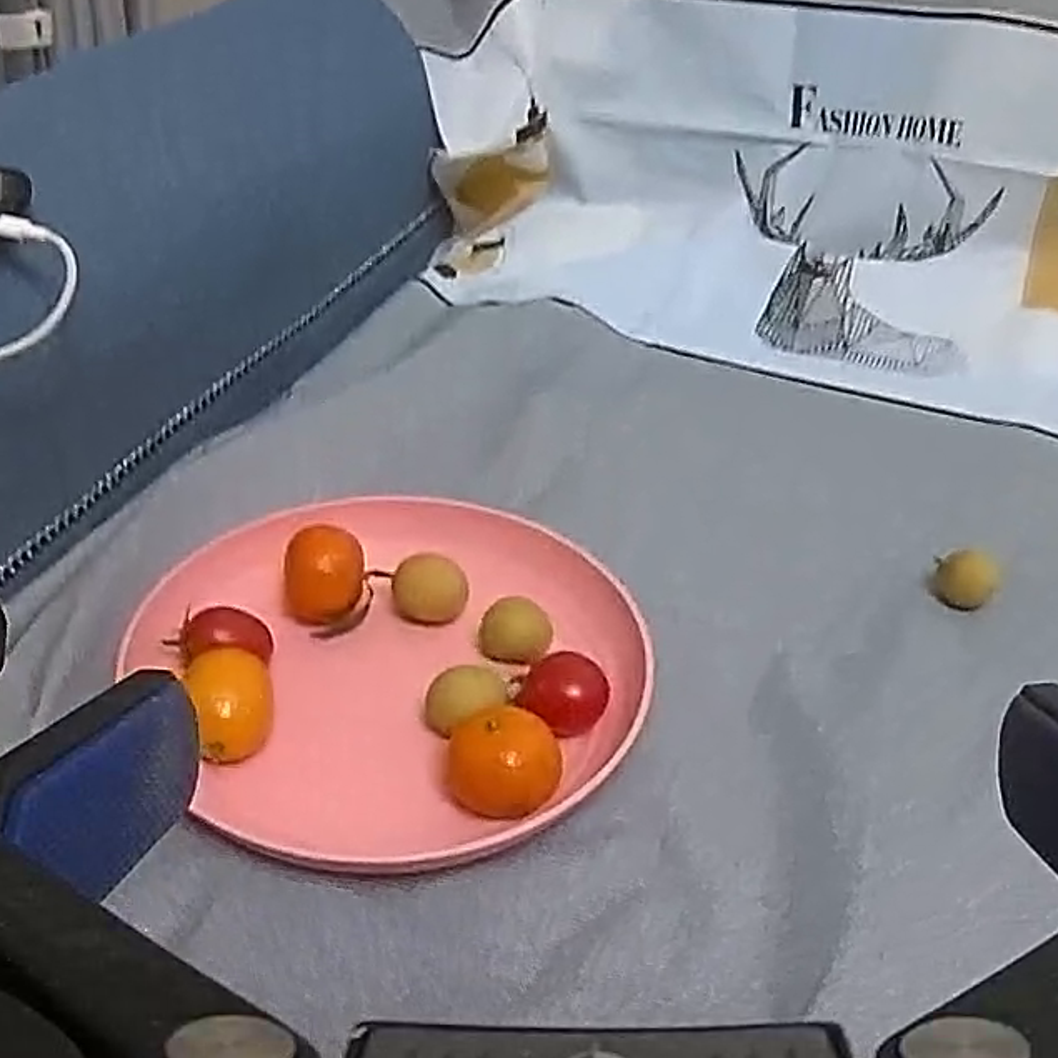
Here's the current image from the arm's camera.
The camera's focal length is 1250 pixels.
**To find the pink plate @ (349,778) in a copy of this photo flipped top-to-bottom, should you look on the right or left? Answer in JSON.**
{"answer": "left"}

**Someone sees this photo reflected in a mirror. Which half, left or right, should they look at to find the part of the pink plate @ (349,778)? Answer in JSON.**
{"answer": "right"}

